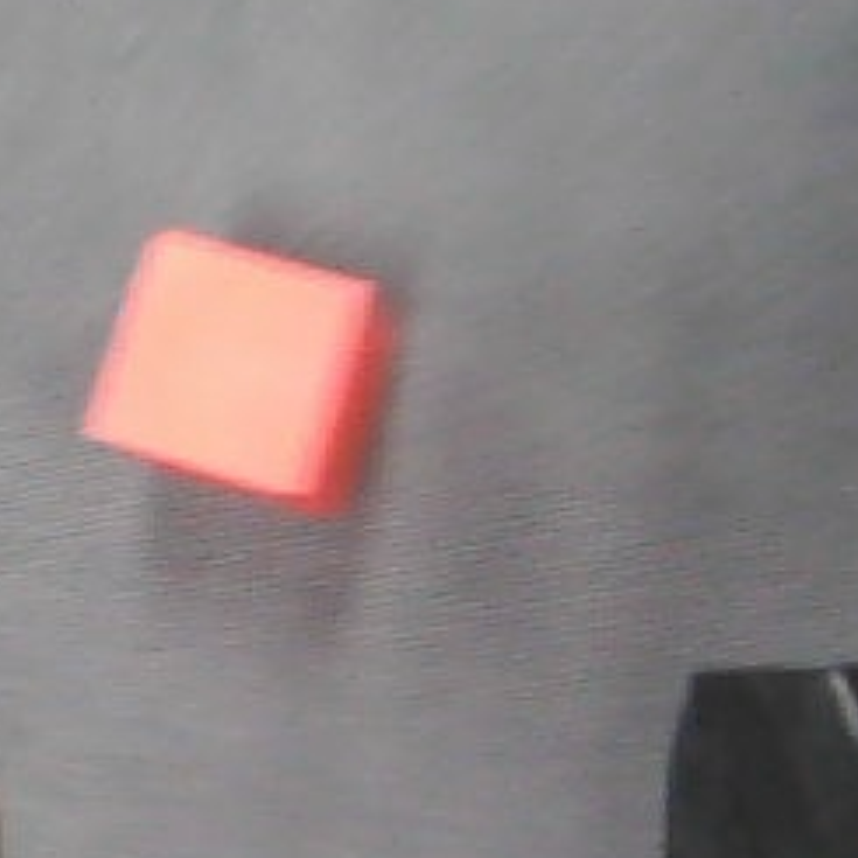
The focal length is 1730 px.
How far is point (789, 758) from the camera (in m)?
0.102
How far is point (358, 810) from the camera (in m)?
0.279
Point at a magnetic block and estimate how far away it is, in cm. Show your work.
Pixel: (243, 372)
Edge pixels: (118, 325), (371, 407)
Size in the image = √((371 − 118)² + (407 − 325)²) = 266 px
Actual size ≈ 4.3 cm
Depth = focal length × actual size / size in the image = 1730 × 4.3 / 266 = 28.0 cm
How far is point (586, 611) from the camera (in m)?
0.281
